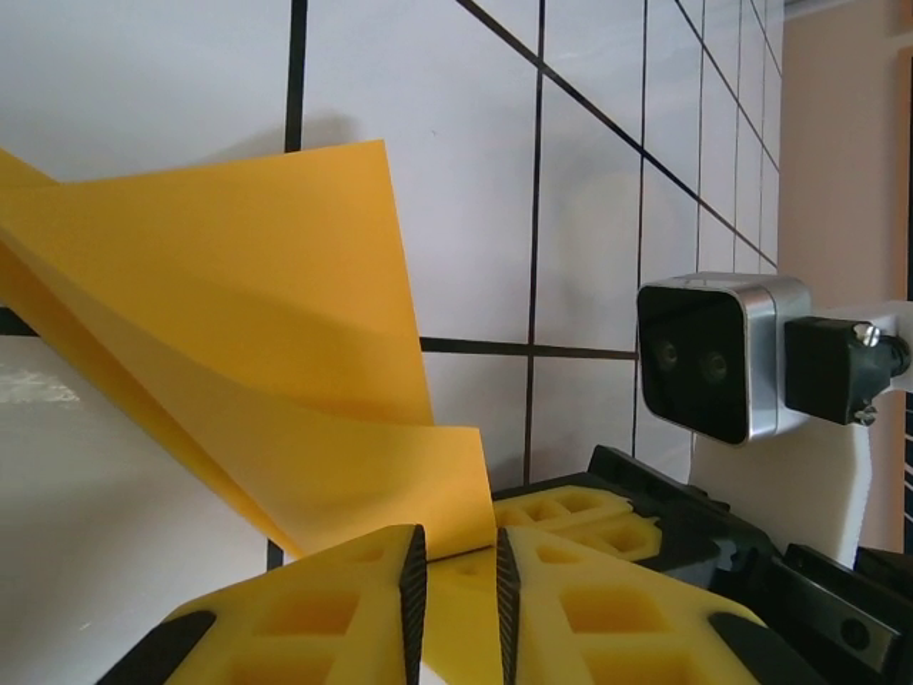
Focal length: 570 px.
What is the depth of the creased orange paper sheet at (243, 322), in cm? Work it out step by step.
True size ≈ 7.0 cm
Endpoints: (238, 163), (251, 520)
Size in pixels = √((251 - 238)² + (520 - 163)²) = 357 px
Depth = focal length · true size / size in pixels = 570 · 7.0 / 357 = 11.2 cm
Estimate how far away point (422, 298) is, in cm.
15.1
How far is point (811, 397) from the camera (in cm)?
13.4
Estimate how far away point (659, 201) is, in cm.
29.5
